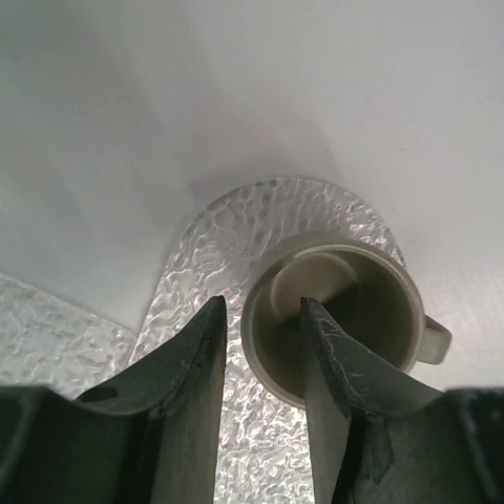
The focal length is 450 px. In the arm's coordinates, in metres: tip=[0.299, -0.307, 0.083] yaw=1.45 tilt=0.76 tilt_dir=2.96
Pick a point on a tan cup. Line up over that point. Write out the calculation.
Tan cup: at (335, 270)
Going straight down, the gripper lands at: (262, 301)
Error right in the picture ≈ 0.034 m
Error up in the picture ≈ 0.004 m
Picture right, in the arm's axes = (cos(yaw), sin(yaw)) = (cos(1.45), sin(1.45)) = (0.121, 0.993)
Picture up, in the arm's axes = (-sin(yaw), cos(yaw)) = (-0.993, 0.121)
Move = error right × picture right + error up × picture up = 0.034 × (0.121, 0.993) + 0.004 × (-0.993, 0.121) = (0.000, 0.034) m
New position = tip + move = (0.299, -0.307) + (0.000, 0.034) = (0.299, -0.273) m
Length of the move = √(0.000² + 0.034²) = 0.034 m
Lined up already (within 0.02 m)? 0.034 ≥ 0.02, so no
